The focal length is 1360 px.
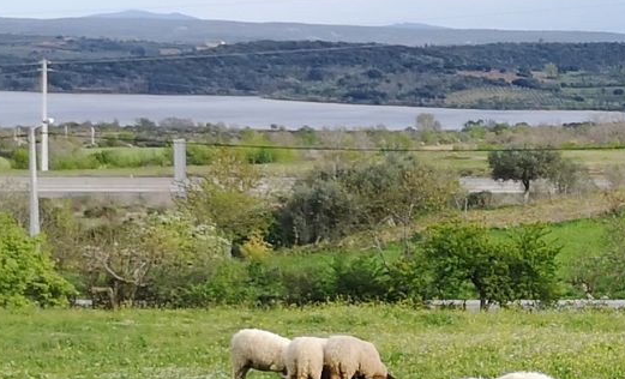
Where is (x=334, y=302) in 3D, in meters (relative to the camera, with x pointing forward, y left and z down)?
(43.94, -0.67, 3.63)

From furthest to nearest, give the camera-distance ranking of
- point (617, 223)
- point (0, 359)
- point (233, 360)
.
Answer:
point (617, 223)
point (0, 359)
point (233, 360)

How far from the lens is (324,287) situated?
1828 inches

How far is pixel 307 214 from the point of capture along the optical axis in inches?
2577

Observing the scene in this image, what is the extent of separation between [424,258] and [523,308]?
5309 mm

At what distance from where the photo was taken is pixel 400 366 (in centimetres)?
2497

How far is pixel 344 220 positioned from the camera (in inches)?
2530

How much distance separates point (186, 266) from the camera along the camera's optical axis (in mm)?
49725

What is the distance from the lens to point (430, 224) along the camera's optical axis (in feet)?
184

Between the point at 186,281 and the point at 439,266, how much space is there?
30.3 ft

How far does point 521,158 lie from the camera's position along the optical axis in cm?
7457

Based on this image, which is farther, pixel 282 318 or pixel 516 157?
pixel 516 157

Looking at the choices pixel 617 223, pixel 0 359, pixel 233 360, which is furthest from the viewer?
pixel 617 223

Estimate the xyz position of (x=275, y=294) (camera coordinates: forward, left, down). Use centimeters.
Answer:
(4637, 127, 356)

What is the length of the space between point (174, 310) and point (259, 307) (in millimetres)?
4118

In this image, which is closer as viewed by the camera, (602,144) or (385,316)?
(385,316)

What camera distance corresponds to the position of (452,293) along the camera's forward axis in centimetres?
4473

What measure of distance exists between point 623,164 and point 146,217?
28.3 meters

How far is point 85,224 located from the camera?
61922 millimetres

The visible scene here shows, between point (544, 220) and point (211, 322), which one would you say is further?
point (544, 220)

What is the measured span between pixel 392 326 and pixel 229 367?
8.75 m

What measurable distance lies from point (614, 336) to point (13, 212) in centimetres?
3786

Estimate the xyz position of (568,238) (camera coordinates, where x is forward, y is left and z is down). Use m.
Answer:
(57.03, -10.39, 1.98)
